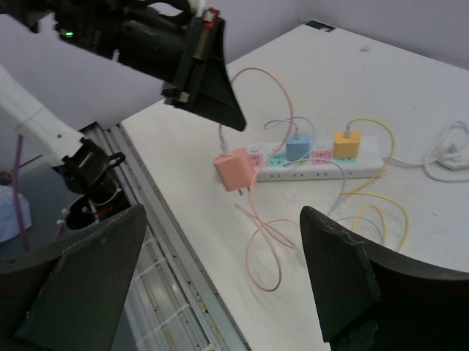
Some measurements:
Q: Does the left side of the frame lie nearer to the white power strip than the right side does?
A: no
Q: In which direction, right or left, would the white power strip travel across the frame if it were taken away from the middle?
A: right
